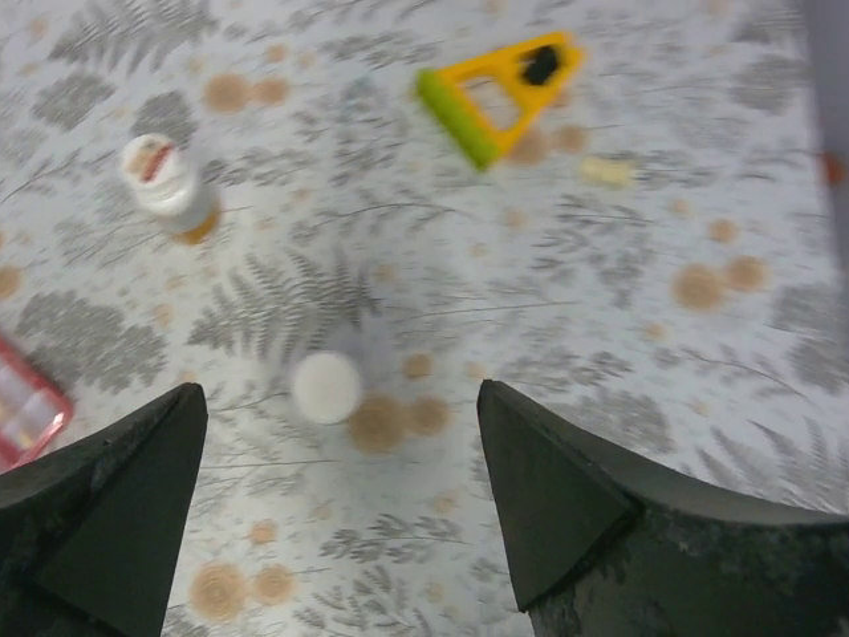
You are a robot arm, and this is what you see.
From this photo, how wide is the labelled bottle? Maybe 4.5 cm.
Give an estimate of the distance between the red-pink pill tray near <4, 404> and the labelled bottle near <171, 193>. Estimated: 22.4 cm.
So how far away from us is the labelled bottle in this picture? Close to 39.1 cm.
